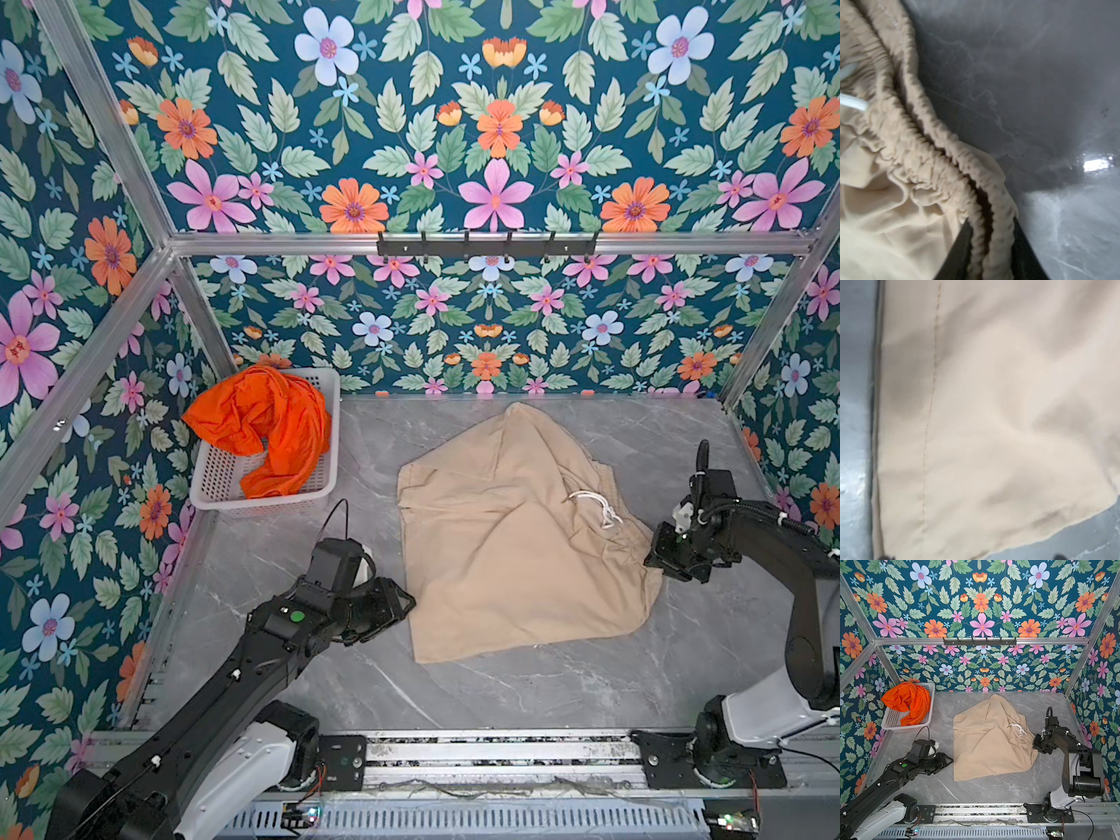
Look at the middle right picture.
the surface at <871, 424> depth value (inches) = 6.0
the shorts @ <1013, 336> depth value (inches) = 6.7
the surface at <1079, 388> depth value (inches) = 8.8
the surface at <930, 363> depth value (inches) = 6.2
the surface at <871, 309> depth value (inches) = 5.4
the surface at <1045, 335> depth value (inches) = 7.0
